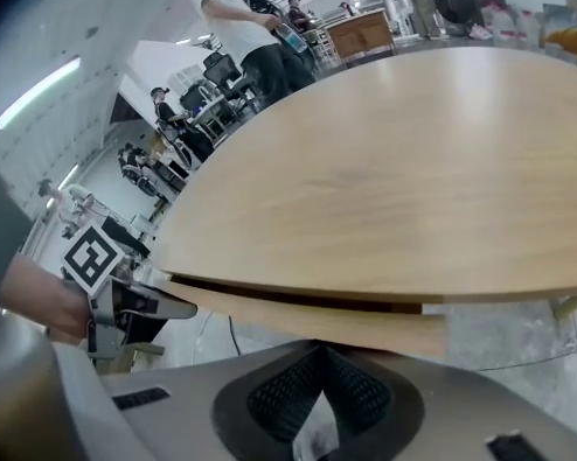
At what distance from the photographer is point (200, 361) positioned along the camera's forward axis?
0.749 m

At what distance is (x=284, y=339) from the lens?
56.2 cm

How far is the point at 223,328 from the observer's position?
0.777 meters

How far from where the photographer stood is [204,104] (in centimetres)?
286.9

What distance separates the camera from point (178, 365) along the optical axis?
837 mm

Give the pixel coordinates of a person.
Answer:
[241, 28]

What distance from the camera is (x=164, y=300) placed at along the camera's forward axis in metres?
0.208

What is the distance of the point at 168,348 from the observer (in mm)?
987

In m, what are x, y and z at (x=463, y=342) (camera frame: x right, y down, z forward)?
(0.437, 0.283, 0.256)

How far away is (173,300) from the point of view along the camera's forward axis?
21.8 cm

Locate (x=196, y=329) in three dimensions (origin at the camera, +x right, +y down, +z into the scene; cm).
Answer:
(-56.4, 57.2, 90.5)
